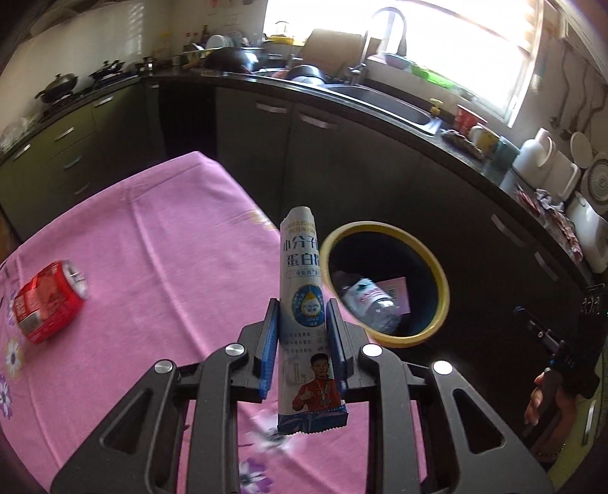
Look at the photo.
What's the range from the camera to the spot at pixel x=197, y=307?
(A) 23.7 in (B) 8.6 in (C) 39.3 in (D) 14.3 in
B

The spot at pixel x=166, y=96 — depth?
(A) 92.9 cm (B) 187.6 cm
A

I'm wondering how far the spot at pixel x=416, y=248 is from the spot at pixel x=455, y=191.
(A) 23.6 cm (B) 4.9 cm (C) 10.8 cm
A

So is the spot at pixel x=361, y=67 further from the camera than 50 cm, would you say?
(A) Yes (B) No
A

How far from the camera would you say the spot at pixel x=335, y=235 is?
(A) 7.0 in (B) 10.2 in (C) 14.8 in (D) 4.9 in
C

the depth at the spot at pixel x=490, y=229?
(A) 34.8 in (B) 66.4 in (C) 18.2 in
C

